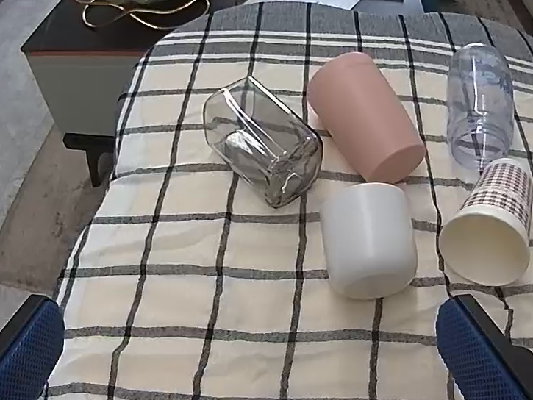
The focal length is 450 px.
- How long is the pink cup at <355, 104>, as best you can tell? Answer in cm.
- About 12.0 cm
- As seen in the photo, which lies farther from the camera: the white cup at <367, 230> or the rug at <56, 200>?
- The rug
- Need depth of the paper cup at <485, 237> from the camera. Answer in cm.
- About 29.7 cm
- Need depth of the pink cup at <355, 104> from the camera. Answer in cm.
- About 37.1 cm
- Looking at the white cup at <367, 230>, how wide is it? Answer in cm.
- About 6.5 cm
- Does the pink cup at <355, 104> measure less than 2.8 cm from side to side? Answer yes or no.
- No
